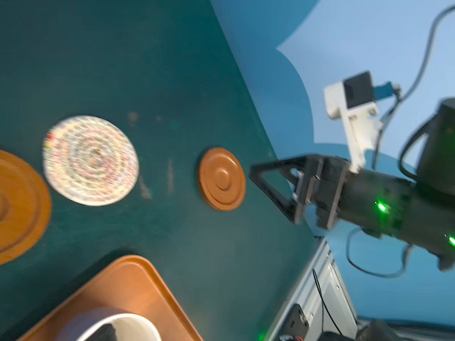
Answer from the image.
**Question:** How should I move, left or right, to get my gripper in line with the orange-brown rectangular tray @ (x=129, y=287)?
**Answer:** Left.

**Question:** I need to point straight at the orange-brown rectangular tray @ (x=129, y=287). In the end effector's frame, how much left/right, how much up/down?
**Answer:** Left: 138 millimetres and down: 157 millimetres.

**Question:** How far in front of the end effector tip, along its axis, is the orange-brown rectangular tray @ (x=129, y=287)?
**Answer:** About 168 millimetres.

